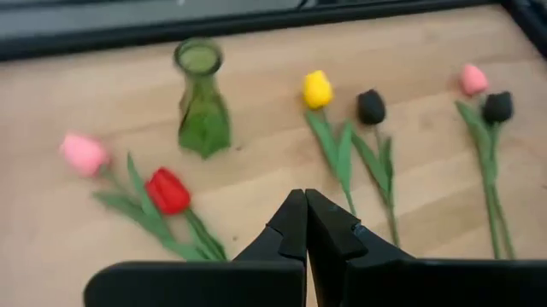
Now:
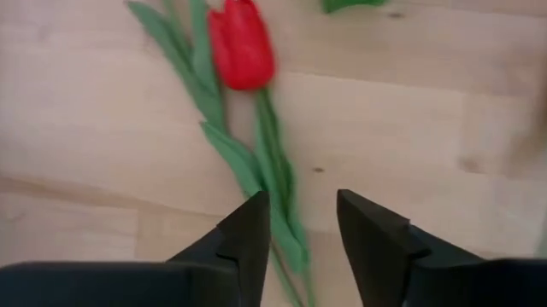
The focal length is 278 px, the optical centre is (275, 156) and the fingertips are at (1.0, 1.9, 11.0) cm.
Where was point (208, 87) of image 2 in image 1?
[155, 219]
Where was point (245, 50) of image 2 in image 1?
[171, 193]
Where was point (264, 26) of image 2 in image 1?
[177, 178]
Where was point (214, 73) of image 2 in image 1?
[157, 211]
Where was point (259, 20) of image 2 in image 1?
[173, 176]
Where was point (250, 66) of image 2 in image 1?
[176, 199]
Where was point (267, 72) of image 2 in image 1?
[186, 199]
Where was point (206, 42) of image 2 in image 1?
[147, 197]
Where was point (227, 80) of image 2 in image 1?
[166, 212]
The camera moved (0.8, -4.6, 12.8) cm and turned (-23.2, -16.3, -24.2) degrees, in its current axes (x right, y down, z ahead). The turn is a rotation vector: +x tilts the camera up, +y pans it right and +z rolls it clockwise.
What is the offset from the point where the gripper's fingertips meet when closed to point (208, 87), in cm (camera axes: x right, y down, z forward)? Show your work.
In image 1: (155, 219)
Lens distortion: small
Without the rotation = (155, 219) rotated by (23.2, 16.3, 24.2) degrees = (247, 71)
Parallax in x = 247 - 208 = 39 px
Pixels from centre = 247 - 275 = -28 px
Depth = (focal length * move right - pixels from centre * move ahead) / parallax = (278 * 0.8 - (-28) * 12.8) / 39 = (222.4 - (-358.4)) / 39 = 580.8 / 39 = 14.9 cm
Right of the camera = (x - centre x) * depth / focal length = (208 - 275) * 14.9 / 278 = -3.6 cm
Down from the camera = (y - centre y) * depth / focal length = (87 - 156) * 14.9 / 278 = -3.7 cm
From the fingertips = (right, down, depth) - fingertips = (-3.6, -3.7, 14.9) - (1.0, 1.9, 11.0) = (-4.6, -5.6, 3.9) cm
If I closed now, would that point be between the fingertips? no
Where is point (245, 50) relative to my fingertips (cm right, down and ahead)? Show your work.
In image 1: (171, 193)
Lens distortion: small
Without the rotation = (171, 193) rotated by (23.2, 16.3, 24.2) degrees = (268, 52)
Parallax in x = 268 - 245 = 23 px
Pixels from centre = 268 - 275 = -7 px
Depth = (focal length * move right - pixels from centre * move ahead) / parallax = (278 * 0.8 - (-7) * 12.8) / 23 = (222.4 - (-89.6)) / 23 = 312 / 23 = 13.6 cm
Right of the camera = (x - centre x) * depth / focal length = (245 - 275) * 13.6 / 278 = -1.5 cm
Down from the camera = (y - centre y) * depth / focal length = (50 - 156) * 13.6 / 278 = -5.2 cm
From the fingertips = (right, down, depth) - fingertips = (-1.5, -5.2, 13.6) - (1.0, 1.9, 11.0) = (-2.5, -7.1, 2.6) cm
If I closed now, would that point be between the fingertips? no
